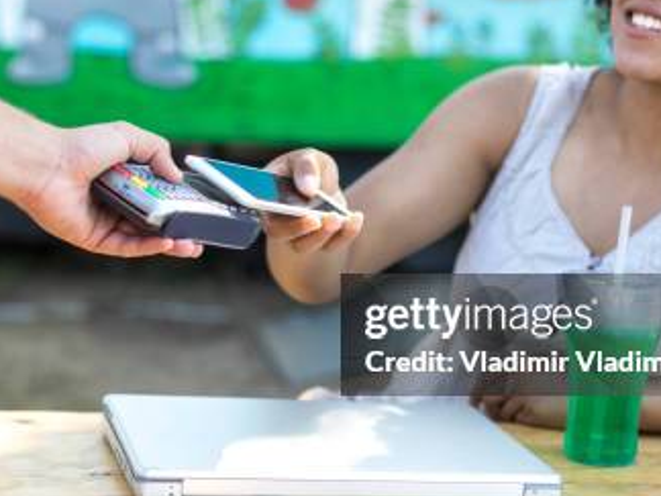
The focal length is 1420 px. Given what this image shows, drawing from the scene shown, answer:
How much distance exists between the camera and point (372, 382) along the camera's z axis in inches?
89.6

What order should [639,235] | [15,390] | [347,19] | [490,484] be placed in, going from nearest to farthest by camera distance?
[490,484] → [639,235] → [15,390] → [347,19]

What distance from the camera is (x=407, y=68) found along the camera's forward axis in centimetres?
509

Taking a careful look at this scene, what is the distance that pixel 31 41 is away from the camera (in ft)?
16.1

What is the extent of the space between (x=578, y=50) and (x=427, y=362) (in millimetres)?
3186

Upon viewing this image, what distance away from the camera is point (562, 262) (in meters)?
2.16

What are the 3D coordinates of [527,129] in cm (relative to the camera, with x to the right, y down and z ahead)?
(31, -19, 226)

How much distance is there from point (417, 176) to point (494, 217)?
0.45ft

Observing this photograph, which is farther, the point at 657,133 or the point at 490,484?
the point at 657,133

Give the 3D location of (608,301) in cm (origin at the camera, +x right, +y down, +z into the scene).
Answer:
(32, 6, 166)

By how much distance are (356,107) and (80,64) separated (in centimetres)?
100

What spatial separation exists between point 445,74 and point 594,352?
354 cm

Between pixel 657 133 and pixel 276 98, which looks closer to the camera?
pixel 657 133

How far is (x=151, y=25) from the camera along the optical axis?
493cm

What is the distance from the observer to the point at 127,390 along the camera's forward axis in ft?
13.8

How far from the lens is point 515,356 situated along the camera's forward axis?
2.05 metres

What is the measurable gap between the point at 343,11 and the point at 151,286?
137cm

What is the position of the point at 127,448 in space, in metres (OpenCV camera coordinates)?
(-0.22, 0.21, 1.52)

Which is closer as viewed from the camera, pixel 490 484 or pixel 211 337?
pixel 490 484

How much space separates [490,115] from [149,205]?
0.97 meters

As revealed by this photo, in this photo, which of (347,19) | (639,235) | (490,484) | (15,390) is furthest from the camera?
(347,19)

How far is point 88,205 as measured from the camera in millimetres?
1500

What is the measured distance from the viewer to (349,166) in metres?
5.36
